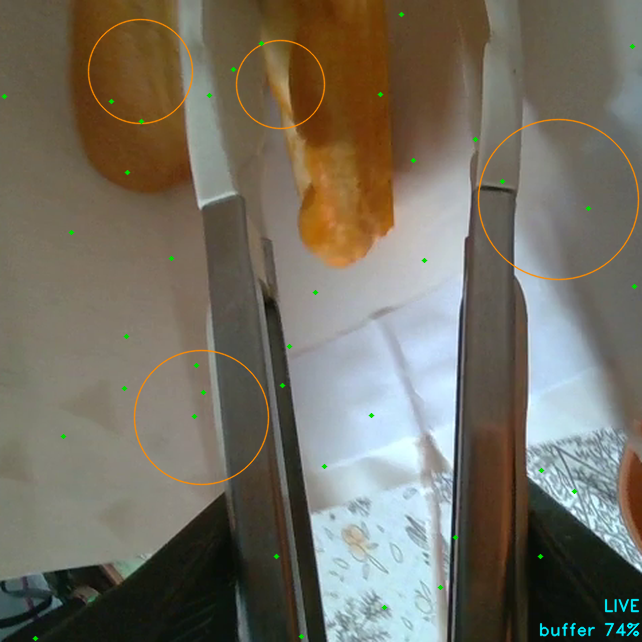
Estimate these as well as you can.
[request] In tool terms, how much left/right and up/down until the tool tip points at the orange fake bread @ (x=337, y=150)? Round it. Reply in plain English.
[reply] The end effector points straight at the orange fake bread @ (x=337, y=150) after shifting 1 cm left and 5 cm up.
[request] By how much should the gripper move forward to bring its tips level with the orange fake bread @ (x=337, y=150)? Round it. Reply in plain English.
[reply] The gripper's remaining advance to be level with the orange fake bread @ (x=337, y=150) is 6 cm.
